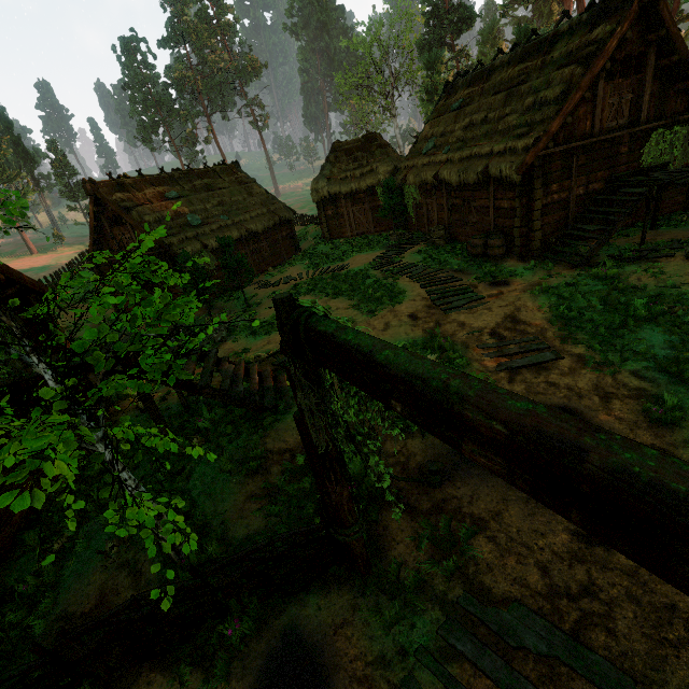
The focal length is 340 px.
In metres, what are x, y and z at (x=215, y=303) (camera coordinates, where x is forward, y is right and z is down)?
(20.91, -7.81, -2.52)

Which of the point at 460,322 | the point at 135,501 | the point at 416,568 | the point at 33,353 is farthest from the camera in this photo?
the point at 460,322

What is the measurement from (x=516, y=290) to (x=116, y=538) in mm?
11906

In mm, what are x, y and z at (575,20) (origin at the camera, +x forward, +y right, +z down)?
(12727, 8531, -11951)

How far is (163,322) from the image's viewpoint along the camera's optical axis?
3051 mm

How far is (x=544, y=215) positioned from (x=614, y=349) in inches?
325

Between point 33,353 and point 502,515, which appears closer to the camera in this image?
point 33,353

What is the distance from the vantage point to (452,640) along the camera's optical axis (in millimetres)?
3605

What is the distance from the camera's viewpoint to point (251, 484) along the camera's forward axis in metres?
6.04

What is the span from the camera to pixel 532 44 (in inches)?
579

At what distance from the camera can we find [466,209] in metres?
16.7

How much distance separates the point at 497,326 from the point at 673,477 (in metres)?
8.68

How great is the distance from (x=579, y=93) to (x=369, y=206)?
14.9 m

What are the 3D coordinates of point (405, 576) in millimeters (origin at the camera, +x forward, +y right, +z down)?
(4270, 754, 2875)

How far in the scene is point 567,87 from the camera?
12.0 m

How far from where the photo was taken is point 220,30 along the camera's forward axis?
60.0 meters

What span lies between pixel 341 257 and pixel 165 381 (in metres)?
17.1

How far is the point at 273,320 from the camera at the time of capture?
47.5 feet

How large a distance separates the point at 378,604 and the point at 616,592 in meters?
2.57

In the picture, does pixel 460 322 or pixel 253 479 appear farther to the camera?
pixel 460 322

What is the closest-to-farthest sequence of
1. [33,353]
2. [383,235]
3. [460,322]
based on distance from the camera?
1. [33,353]
2. [460,322]
3. [383,235]

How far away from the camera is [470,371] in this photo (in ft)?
24.0

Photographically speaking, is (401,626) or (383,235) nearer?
(401,626)
